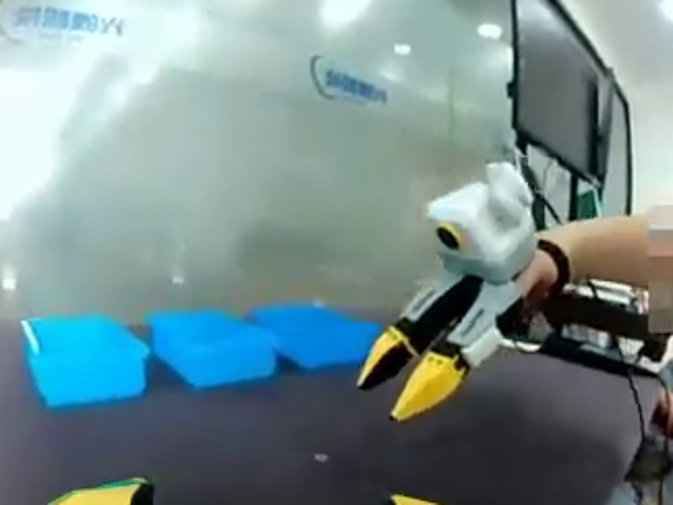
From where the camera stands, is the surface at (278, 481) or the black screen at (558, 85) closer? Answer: The surface at (278, 481)
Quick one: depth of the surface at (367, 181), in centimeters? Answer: Approx. 102.1 cm
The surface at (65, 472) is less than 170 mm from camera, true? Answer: No
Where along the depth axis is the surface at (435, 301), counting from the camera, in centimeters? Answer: Approx. 37.0 cm
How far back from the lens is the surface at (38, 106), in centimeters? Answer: Approx. 56.0 cm
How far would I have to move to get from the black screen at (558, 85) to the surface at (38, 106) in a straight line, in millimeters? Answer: Approx. 1079 mm
